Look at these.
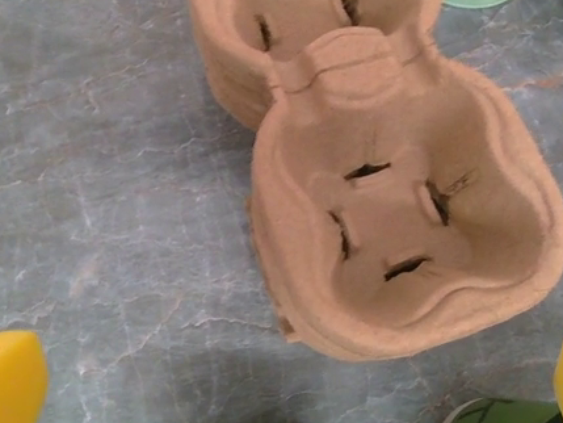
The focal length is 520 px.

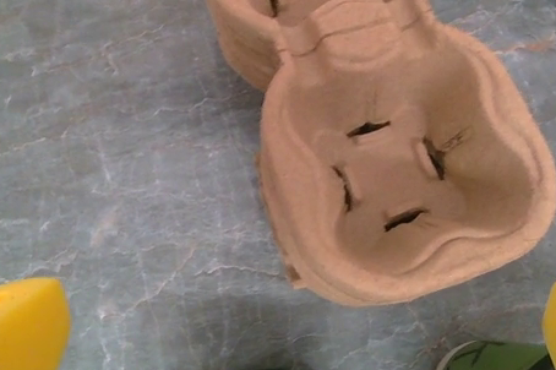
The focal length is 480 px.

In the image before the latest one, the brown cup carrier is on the right.
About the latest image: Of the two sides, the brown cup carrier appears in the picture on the right.
